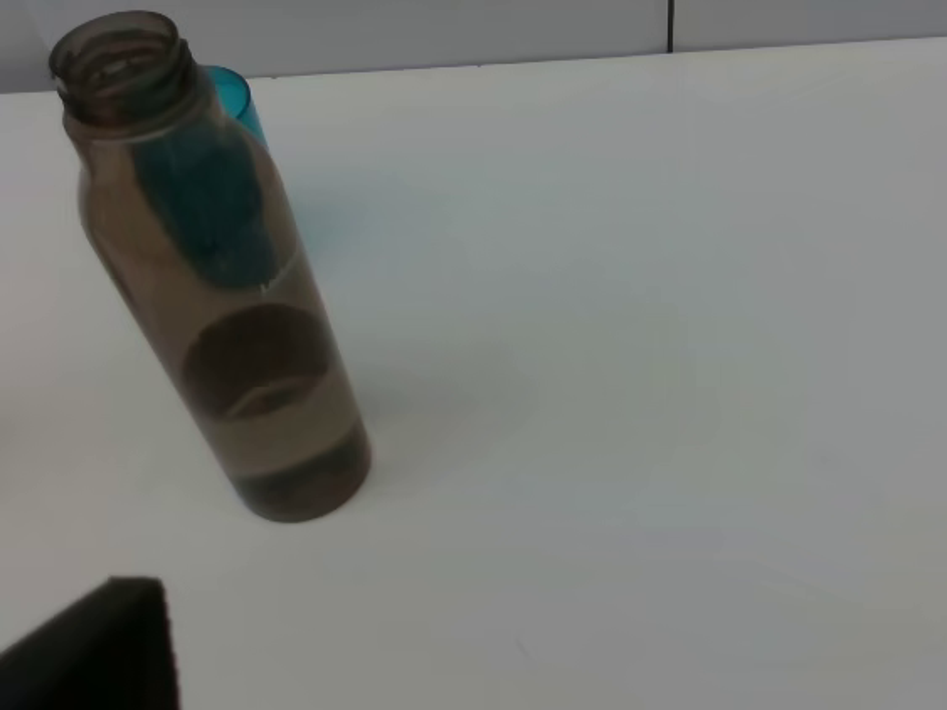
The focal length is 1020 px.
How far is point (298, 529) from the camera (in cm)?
43.2
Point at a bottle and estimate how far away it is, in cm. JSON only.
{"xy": [221, 293], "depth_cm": 32.7}
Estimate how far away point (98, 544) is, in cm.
43.1
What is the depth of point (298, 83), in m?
0.633
